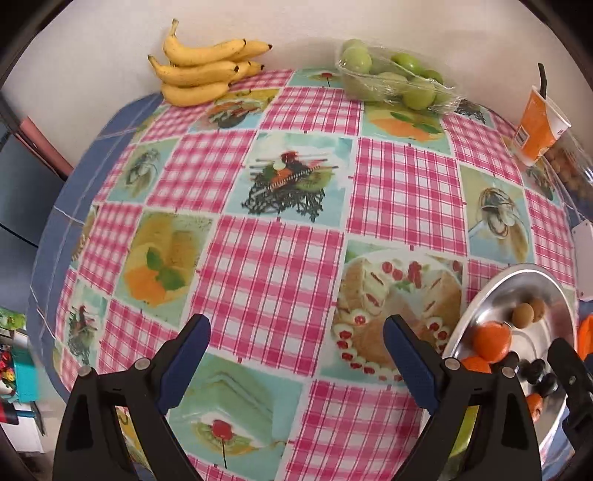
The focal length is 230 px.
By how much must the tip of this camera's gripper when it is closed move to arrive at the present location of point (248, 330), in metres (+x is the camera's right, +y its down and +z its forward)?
(-0.038, 0.028, 0.047)

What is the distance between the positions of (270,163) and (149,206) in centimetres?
16.1

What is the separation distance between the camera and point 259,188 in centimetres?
22.4

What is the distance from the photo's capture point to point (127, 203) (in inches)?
9.91

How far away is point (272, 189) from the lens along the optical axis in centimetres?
22.1

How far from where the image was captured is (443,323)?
155 mm

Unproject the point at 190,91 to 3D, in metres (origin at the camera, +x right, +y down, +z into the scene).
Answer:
(-0.183, -0.284, 0.290)

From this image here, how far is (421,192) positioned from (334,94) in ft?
0.662

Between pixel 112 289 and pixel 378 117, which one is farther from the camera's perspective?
pixel 378 117

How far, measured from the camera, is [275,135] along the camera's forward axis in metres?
0.246

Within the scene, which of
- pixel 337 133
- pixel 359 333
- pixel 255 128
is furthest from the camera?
pixel 255 128

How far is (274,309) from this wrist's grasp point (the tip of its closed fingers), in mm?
54

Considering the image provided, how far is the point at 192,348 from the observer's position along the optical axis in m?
0.086

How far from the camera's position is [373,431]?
133mm

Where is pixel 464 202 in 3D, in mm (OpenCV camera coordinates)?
(179, -55, 187)

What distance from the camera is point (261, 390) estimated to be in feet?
0.519

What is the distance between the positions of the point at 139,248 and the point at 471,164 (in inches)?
16.19

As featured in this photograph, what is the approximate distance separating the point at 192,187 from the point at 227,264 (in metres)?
0.112

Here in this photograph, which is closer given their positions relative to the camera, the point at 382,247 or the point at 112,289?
the point at 382,247

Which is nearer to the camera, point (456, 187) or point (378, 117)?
point (456, 187)

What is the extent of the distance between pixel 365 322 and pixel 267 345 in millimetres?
80

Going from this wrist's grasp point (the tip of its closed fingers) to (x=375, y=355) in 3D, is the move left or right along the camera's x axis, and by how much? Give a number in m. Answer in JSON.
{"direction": "right", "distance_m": 0.063}

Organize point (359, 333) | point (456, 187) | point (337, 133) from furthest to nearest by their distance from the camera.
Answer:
point (337, 133) → point (456, 187) → point (359, 333)

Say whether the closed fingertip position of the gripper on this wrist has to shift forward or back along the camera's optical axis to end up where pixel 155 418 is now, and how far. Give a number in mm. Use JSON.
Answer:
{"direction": "back", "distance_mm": 89}

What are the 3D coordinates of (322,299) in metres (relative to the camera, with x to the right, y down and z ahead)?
(0.022, 0.036, 0.179)

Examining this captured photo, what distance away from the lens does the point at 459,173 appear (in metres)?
0.198

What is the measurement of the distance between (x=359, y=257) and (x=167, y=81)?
44.3cm
